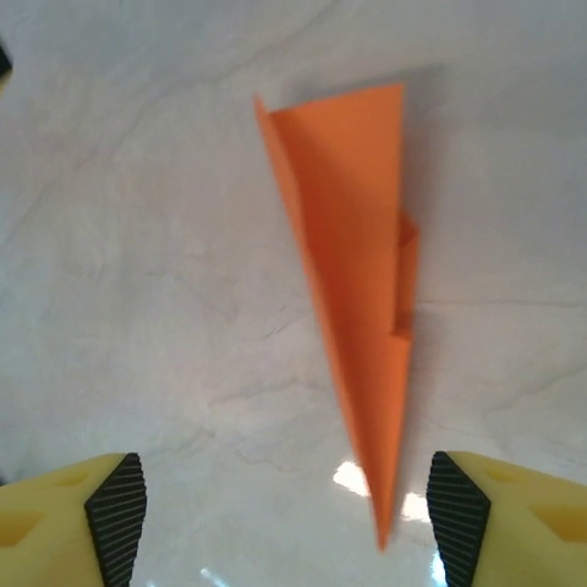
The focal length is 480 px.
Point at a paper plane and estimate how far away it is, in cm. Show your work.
Position in the image: (352, 294)
Edge pixels: (328, 98), (381, 549)
Span in the image = √((381 − 328)² + (549 − 98)²) = 454 px
Actual span ≈ 19.4 cm
Distance from the camera = focal length × actual span / span in the image = 480 × 19.4 / 454 = 20.5 cm
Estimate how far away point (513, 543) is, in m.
0.061
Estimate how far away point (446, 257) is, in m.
0.193
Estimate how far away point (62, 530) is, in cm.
6.3
